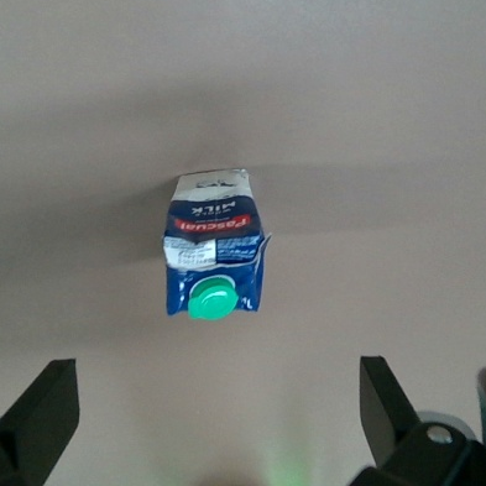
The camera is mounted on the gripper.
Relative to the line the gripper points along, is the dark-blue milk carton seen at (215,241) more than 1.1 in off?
No.
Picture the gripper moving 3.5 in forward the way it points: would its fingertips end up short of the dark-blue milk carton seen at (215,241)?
Yes.
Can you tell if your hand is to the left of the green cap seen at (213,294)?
No.
